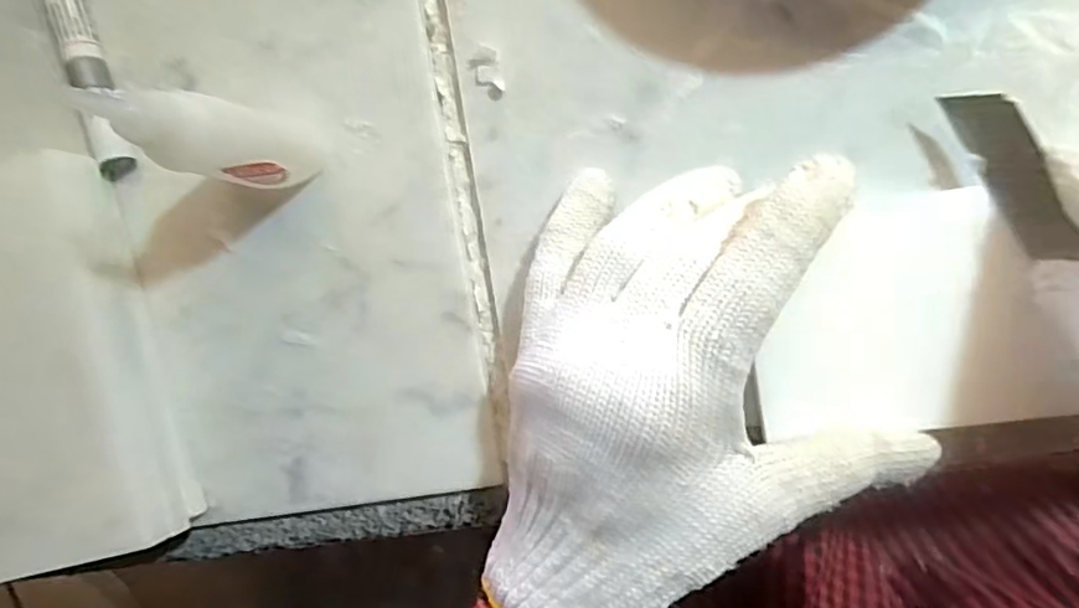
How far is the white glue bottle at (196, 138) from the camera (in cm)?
22.4
